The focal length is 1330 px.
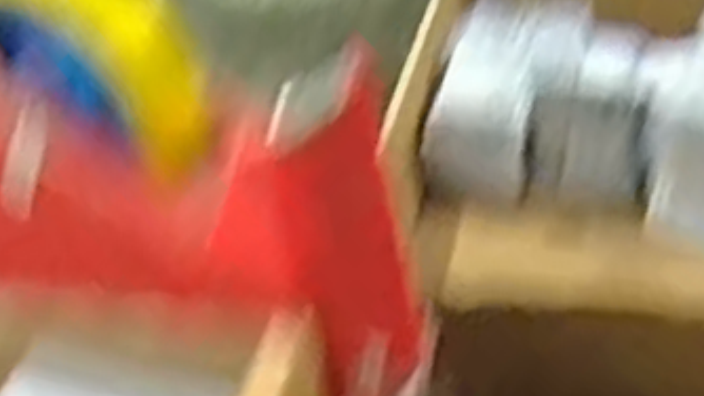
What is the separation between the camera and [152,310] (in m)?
0.365

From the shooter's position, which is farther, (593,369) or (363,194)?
(593,369)

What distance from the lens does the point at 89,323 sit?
368 millimetres

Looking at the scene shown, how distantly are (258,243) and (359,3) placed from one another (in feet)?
2.806

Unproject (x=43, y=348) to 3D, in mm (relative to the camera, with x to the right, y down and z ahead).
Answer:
(-86, 42, 371)

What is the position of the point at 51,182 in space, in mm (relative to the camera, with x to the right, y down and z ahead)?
(-87, -5, 384)

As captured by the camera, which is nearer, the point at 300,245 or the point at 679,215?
the point at 300,245

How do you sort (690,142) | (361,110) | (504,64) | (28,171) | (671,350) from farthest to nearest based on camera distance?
(504,64), (690,142), (671,350), (28,171), (361,110)

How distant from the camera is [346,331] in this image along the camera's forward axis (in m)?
0.365

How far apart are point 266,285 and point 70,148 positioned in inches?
2.93

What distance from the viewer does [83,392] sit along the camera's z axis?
1.203 ft

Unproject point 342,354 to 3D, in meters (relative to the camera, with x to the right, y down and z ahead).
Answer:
(-0.003, 0.043, 0.365)

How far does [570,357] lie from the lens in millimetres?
629

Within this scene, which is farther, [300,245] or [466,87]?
[466,87]

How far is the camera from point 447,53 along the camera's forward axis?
805 mm

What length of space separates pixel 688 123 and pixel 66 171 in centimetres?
39.3

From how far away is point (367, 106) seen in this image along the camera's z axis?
353 mm

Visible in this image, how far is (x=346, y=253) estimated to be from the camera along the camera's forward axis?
1.185 feet

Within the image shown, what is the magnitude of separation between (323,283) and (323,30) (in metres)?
0.858

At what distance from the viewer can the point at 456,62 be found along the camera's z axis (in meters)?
0.785

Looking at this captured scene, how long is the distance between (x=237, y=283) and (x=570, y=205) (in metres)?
0.396

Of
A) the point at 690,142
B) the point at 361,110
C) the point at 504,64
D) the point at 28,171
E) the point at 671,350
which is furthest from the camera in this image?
the point at 504,64

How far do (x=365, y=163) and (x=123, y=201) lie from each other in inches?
2.82
